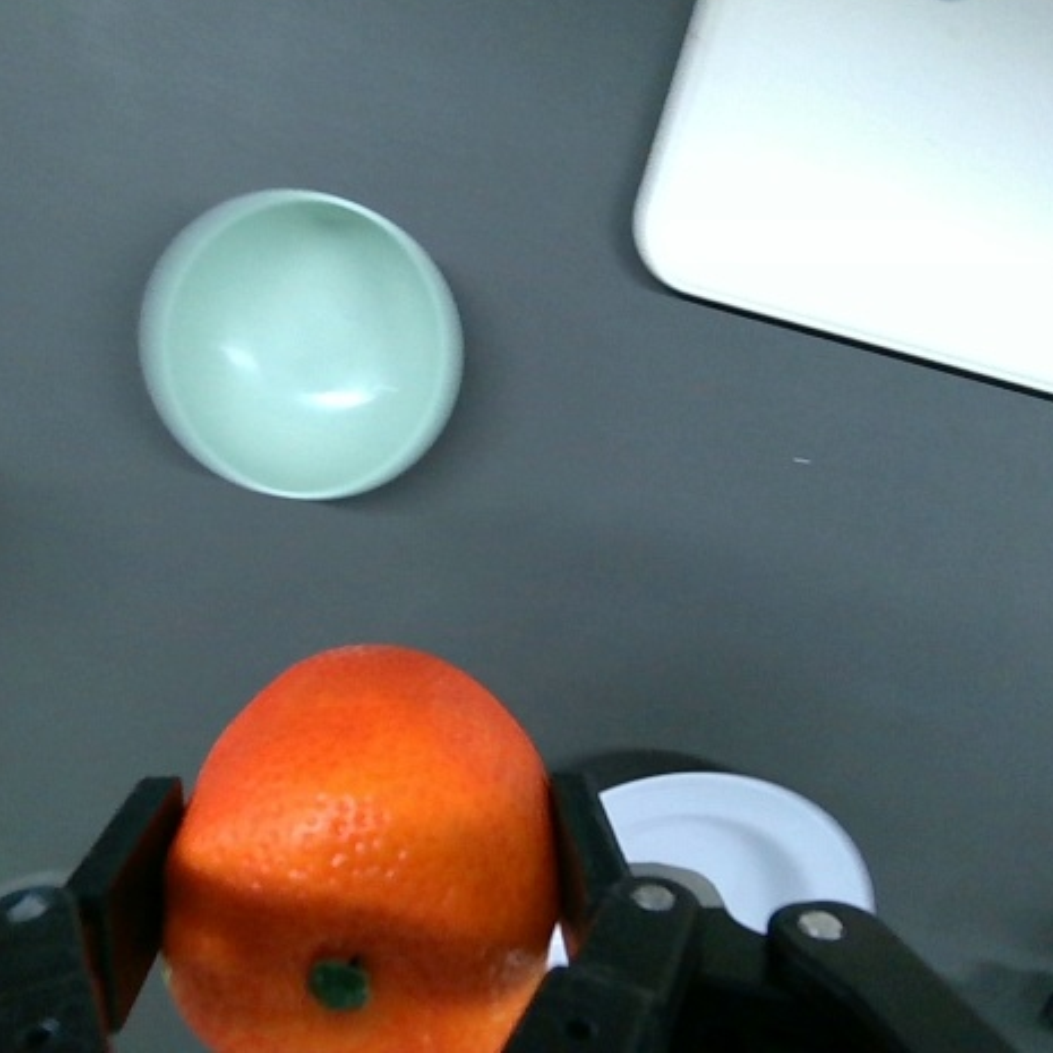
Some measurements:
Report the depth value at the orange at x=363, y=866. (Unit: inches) 4.9 inches
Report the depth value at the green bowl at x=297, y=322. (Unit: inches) 17.1 inches
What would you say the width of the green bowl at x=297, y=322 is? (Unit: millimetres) 144 millimetres
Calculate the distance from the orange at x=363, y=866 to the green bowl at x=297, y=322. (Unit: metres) 0.345 metres
